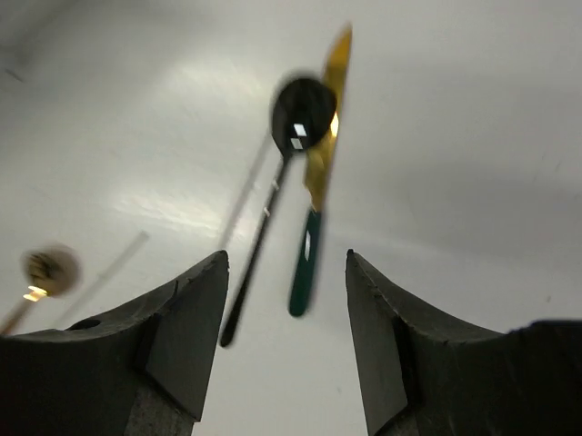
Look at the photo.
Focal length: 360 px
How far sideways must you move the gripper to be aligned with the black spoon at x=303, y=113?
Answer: Right 0.7 centimeters
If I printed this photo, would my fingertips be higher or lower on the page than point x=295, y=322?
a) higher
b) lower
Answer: a)
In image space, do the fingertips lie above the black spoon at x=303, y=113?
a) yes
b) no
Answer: b)
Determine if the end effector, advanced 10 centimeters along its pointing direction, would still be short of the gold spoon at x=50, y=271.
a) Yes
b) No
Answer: b)
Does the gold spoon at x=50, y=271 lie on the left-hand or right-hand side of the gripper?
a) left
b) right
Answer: a)
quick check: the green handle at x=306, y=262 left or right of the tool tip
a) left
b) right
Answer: b)
